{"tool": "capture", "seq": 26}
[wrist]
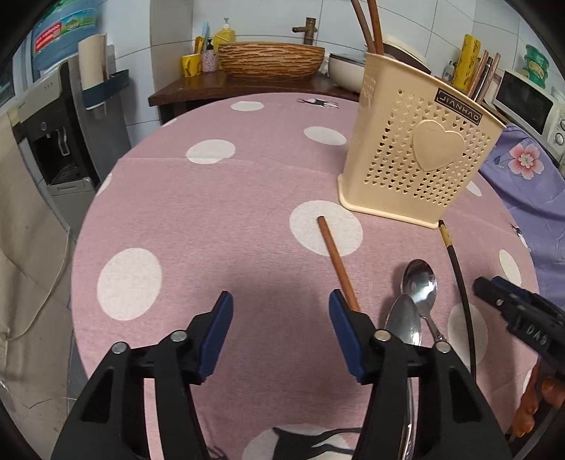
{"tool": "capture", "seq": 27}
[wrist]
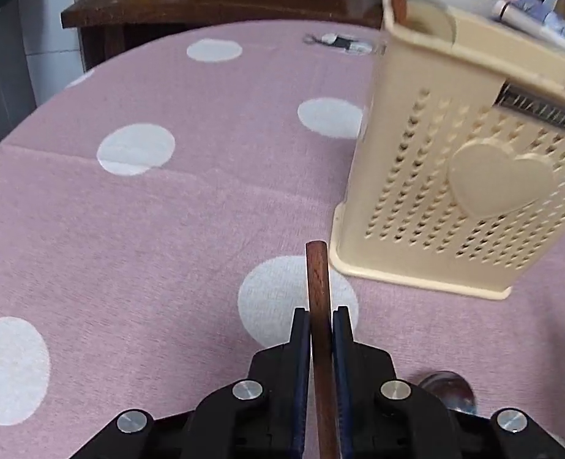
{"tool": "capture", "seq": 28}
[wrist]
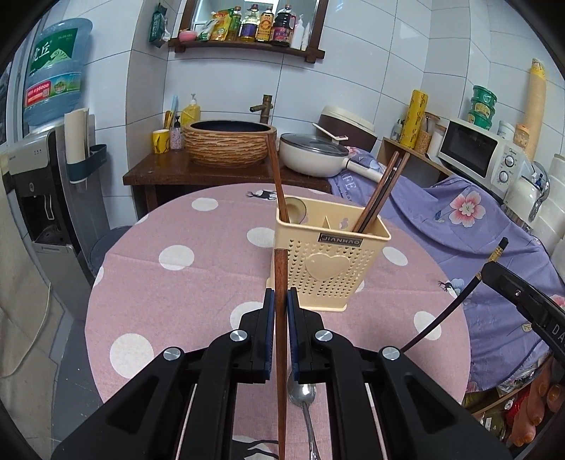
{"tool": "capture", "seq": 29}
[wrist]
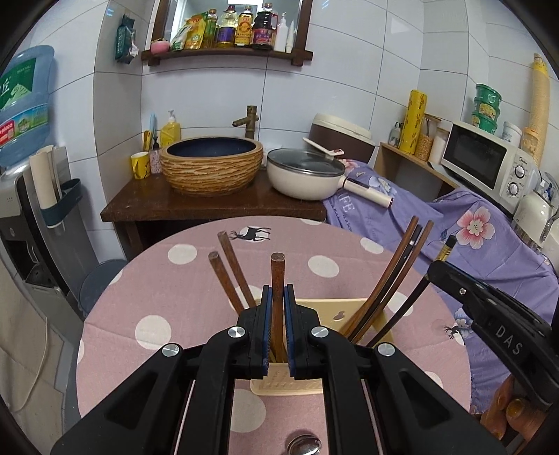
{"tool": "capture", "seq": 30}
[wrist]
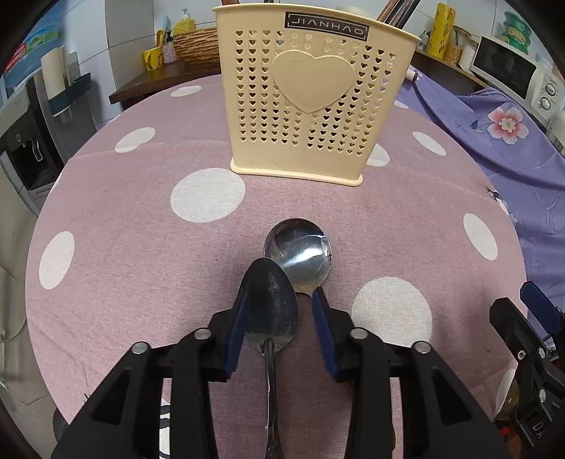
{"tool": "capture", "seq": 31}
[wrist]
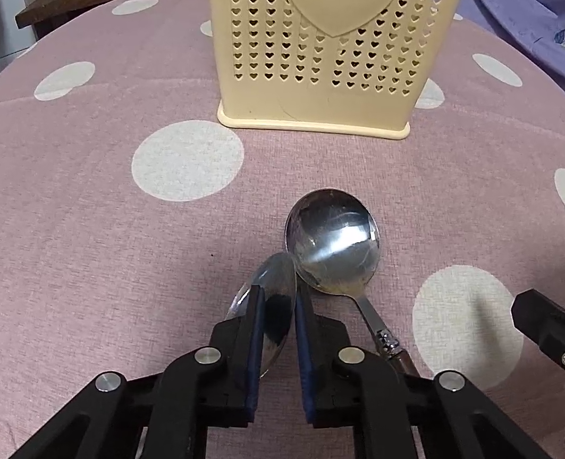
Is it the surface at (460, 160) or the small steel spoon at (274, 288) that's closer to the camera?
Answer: the small steel spoon at (274, 288)
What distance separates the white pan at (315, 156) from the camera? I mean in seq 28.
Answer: 0.729 m
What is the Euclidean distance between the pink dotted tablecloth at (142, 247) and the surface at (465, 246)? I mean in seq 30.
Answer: 0.317 m
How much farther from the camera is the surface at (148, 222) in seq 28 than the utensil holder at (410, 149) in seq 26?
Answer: 0.282 m
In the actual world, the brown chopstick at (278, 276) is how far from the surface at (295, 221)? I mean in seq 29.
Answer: 0.504 m
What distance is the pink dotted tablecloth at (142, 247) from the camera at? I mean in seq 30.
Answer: 0.149 m
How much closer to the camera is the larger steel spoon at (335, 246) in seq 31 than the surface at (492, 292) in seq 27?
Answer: 0.089 m
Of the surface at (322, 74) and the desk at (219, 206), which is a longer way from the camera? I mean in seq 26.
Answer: the surface at (322, 74)
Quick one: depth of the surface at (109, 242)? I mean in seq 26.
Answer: 0.168 m
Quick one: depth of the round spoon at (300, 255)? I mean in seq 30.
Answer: 0.133 m
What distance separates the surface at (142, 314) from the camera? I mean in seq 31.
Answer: 0.137 m
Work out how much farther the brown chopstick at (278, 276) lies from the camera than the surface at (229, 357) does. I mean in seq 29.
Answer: 0.059 m
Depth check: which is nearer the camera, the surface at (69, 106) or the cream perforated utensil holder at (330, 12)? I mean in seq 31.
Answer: the cream perforated utensil holder at (330, 12)
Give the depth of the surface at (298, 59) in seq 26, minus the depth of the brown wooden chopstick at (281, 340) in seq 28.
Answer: 0.375 m
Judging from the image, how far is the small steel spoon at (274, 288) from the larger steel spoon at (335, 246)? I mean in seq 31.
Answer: 0.036 m
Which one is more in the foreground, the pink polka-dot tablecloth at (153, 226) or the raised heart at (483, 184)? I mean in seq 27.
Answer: the raised heart
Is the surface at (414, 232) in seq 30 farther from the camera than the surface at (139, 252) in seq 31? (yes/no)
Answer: yes
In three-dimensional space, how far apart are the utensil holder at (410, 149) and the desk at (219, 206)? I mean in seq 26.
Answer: 0.187 m
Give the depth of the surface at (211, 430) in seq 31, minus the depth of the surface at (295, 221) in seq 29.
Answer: -0.509 m
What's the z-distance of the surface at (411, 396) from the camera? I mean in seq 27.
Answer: 0.074 m
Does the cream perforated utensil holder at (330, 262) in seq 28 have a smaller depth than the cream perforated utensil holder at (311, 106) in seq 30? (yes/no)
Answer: no
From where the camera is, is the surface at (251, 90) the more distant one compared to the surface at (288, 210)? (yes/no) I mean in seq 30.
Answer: no
